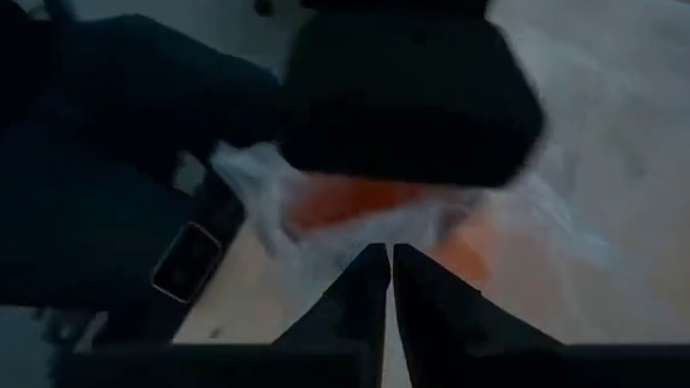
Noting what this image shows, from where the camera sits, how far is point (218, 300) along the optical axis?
0.853 ft

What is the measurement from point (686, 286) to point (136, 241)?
32.4cm

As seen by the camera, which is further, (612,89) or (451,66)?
(612,89)

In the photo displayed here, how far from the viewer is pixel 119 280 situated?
0.235 m

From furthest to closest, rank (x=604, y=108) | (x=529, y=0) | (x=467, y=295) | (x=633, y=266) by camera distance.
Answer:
(x=529, y=0) > (x=604, y=108) > (x=633, y=266) > (x=467, y=295)

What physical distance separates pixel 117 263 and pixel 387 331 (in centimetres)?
16.7

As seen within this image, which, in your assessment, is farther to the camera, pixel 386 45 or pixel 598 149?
pixel 598 149

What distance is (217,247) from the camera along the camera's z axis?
266 millimetres

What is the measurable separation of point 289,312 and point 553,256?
169 millimetres

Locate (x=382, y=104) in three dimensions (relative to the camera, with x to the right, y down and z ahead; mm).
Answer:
(8, -19, 82)

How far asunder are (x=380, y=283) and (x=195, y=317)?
216 mm

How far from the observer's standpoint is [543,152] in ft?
0.923

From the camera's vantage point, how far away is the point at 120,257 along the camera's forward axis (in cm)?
23.5

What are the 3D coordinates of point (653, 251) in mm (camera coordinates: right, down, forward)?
(189, 35, 236)

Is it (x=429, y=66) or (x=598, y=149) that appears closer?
(x=429, y=66)

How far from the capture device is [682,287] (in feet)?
0.734

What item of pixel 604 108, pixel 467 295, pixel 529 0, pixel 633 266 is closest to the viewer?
pixel 467 295

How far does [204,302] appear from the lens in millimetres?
260

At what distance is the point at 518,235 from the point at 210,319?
20.6 cm

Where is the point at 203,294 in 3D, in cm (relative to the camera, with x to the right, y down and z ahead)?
(-9.5, 6.7, 26.4)

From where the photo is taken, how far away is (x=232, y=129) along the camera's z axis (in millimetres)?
335

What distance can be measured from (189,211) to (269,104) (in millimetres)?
131

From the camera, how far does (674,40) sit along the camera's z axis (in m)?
0.316
